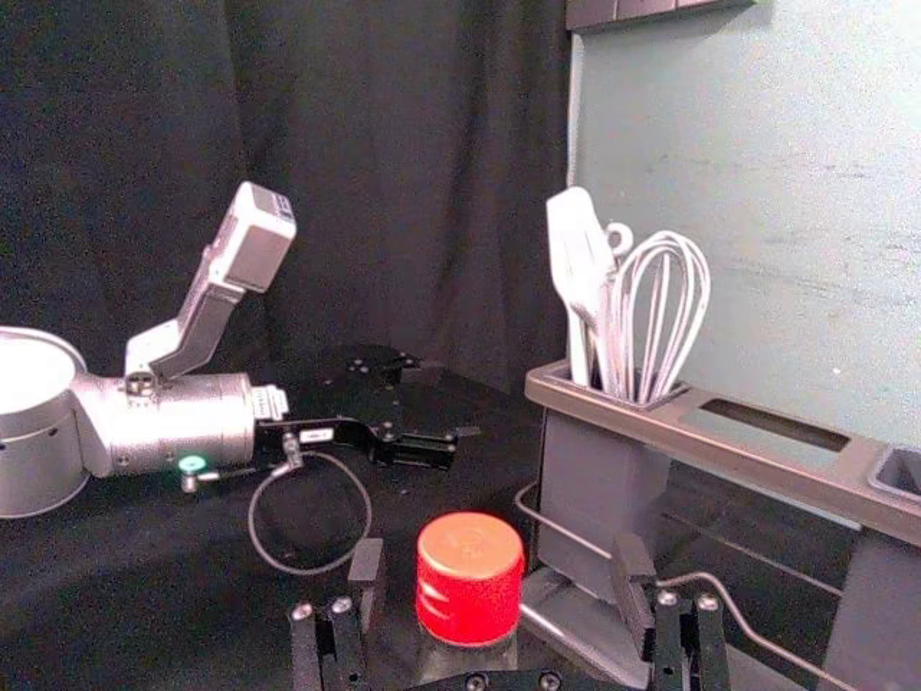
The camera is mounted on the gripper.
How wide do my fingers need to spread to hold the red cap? 2.8cm
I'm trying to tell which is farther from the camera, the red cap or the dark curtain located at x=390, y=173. the dark curtain
